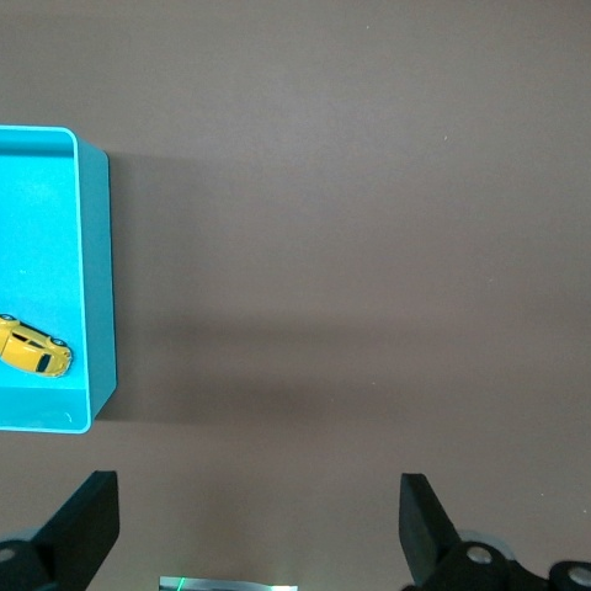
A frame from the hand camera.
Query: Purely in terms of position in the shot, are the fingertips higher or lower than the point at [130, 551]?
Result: higher
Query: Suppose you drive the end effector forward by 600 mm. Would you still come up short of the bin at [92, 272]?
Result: nope
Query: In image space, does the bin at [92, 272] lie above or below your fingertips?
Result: above
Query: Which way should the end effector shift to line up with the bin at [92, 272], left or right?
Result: left
